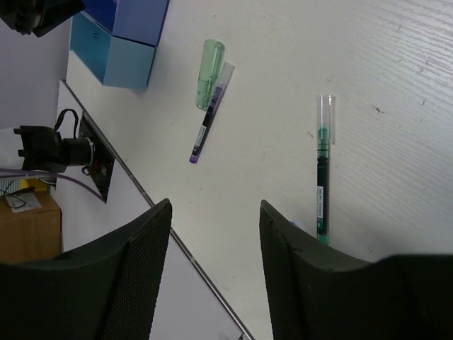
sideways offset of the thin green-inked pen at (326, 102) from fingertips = 9.6 cm right
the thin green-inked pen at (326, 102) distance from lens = 25.1 cm
